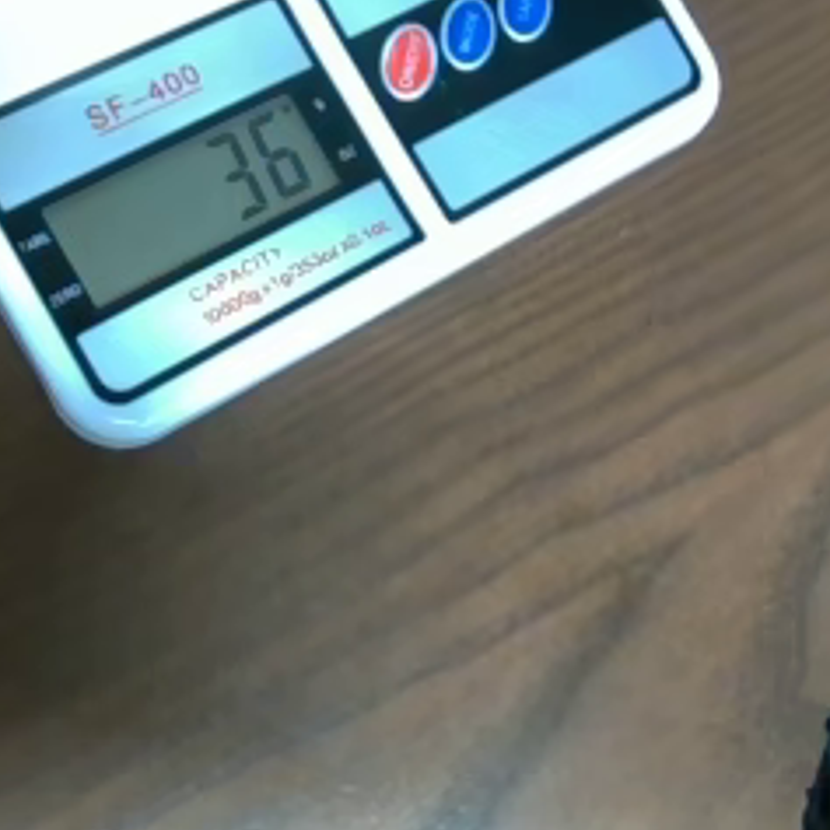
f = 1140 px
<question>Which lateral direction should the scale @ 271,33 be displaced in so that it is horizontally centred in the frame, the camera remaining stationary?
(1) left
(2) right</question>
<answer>2</answer>
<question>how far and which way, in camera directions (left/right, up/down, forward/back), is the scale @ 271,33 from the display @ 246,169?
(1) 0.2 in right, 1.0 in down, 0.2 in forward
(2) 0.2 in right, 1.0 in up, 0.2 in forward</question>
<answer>2</answer>
